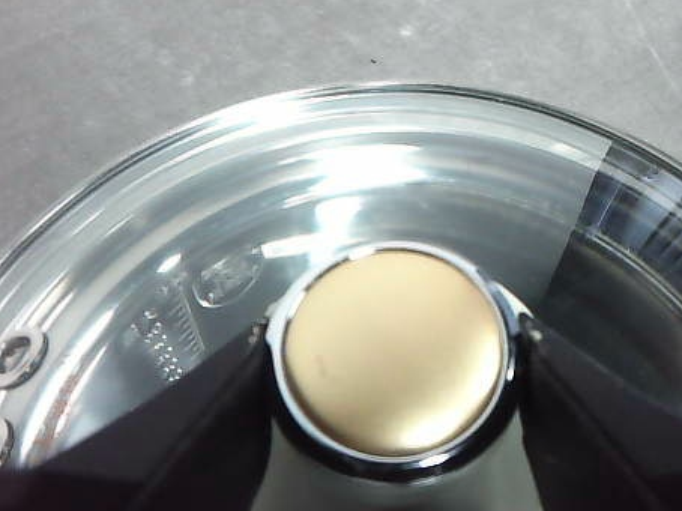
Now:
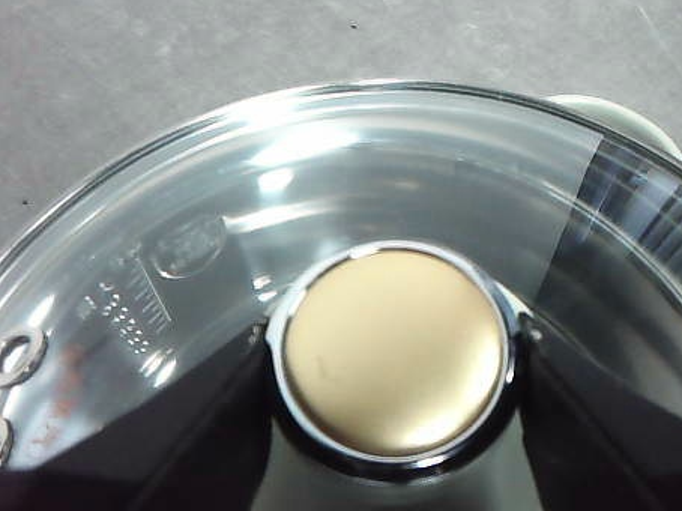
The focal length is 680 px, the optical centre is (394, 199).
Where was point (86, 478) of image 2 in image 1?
on the gripper
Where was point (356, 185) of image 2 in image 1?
[400, 220]
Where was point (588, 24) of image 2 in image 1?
[601, 64]
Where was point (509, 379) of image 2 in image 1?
moved
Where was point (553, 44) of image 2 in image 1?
[567, 82]
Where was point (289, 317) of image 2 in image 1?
moved
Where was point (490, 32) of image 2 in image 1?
[506, 69]
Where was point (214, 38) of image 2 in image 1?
[237, 69]
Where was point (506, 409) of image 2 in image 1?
on the gripper
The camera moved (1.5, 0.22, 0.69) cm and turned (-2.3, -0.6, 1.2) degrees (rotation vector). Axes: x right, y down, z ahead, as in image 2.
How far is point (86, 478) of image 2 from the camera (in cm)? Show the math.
Match in image 1: it moves with the camera, so can't triangulate
Depth by eye ≈ 6.7 cm
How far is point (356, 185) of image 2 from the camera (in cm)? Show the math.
Match in image 1: (400, 220)
Lens distortion: small
Corrected for the turn = (400, 220) rotated by (2.3, 0.6, -1.2) degrees = (407, 192)
Shift in x = 407 - 356 = 51 px
Pixels from centre = 407 - 394 = 13 px
Depth = (focal length · move right - pixels from centre · move ahead) / shift = (680 · 1.5 - 13 · 0.69) / 51 = (1020 - 8.97) / 51 = 1011.03 / 51 = 19.8 cm
